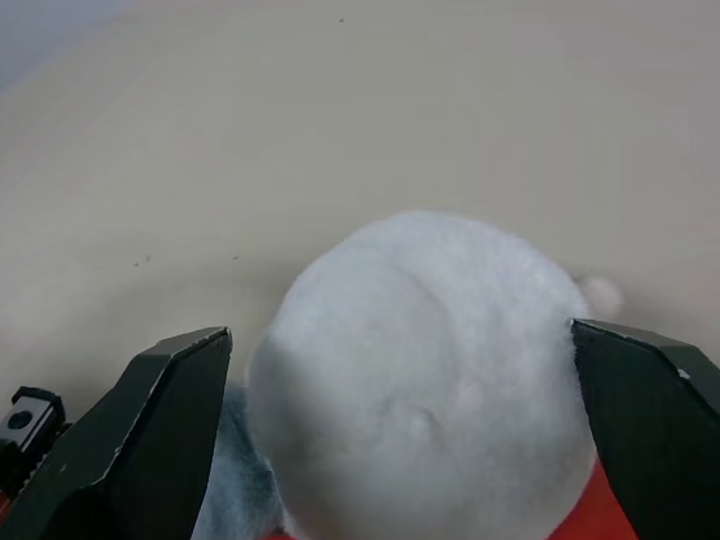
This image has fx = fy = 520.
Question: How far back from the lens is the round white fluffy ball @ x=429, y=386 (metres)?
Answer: 0.094 metres

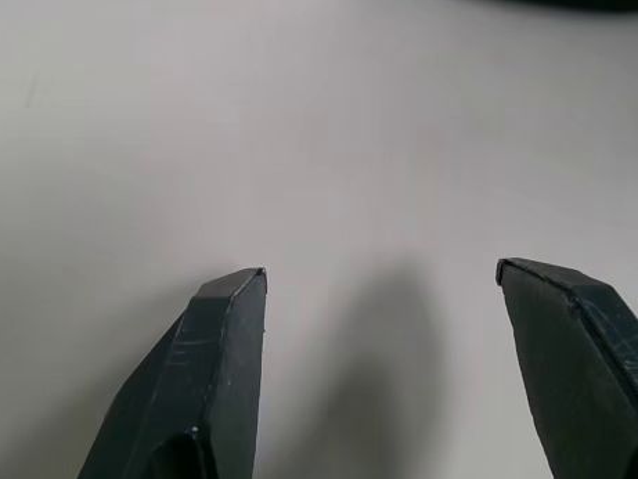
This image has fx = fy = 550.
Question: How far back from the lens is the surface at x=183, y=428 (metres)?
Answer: 0.062 metres

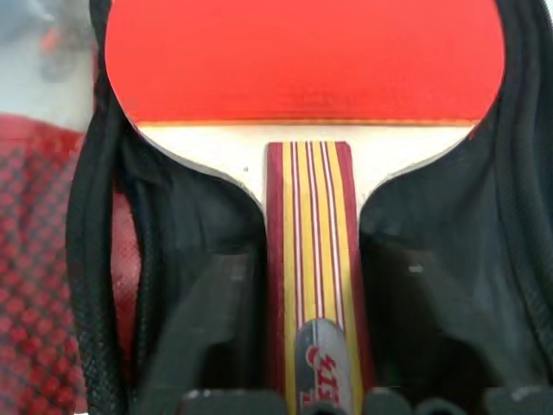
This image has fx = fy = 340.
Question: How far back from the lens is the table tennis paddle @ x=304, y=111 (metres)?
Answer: 0.109 metres

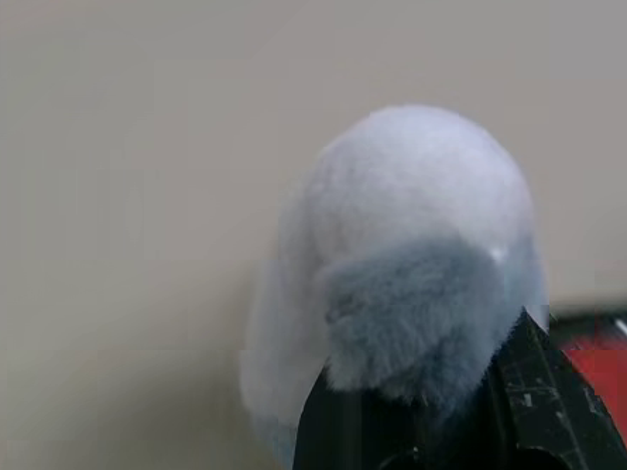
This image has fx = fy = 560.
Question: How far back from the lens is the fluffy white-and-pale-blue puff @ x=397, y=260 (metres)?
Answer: 0.062 metres

